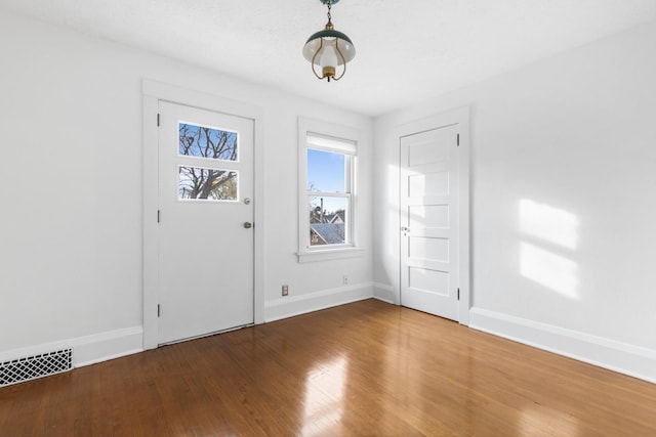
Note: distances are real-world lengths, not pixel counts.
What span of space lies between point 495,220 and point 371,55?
194 centimetres

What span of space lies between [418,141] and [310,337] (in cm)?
251

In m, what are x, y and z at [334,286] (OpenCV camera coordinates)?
(0.08, 0.85, 3.96)

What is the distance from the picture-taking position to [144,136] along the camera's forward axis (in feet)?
8.66

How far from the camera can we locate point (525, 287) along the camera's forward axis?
9.42 feet

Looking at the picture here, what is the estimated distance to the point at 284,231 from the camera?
11.6 feet

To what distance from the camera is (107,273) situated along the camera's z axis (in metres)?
2.49

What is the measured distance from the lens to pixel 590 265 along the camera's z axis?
8.18 ft

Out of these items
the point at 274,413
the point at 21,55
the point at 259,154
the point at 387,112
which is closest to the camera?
the point at 274,413

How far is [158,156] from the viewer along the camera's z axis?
2723mm

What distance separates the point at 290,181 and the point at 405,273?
1.81m

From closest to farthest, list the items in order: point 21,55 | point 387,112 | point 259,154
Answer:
point 21,55, point 259,154, point 387,112

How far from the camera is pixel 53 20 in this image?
2262 millimetres

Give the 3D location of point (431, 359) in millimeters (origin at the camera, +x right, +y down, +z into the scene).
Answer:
(815, 1119, 2502)

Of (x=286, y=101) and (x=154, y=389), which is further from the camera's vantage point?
(x=286, y=101)

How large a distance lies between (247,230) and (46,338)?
170 centimetres

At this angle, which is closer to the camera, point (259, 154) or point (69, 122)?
point (69, 122)

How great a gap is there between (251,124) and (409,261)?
7.94 ft

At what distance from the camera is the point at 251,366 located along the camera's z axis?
238cm

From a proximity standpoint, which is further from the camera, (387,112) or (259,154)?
(387,112)

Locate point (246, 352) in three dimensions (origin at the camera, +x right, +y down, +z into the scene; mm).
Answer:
(-676, 1115, 2625)

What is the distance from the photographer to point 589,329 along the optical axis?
249 centimetres

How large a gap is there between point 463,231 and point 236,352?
8.15ft
